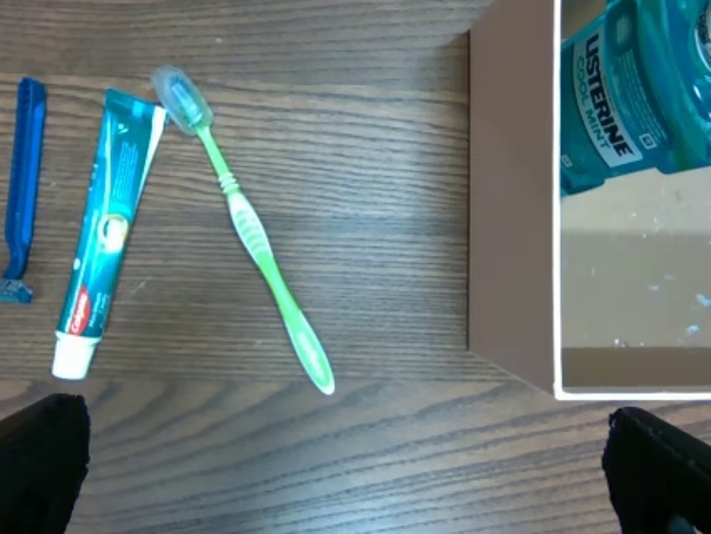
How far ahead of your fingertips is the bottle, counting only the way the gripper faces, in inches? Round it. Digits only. 5
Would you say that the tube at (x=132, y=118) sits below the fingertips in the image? no
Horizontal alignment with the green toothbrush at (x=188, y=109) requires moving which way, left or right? left
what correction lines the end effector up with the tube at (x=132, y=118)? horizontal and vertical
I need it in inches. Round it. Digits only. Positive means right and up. -4, 0
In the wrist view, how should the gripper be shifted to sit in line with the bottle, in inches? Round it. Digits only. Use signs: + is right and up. 5, 2
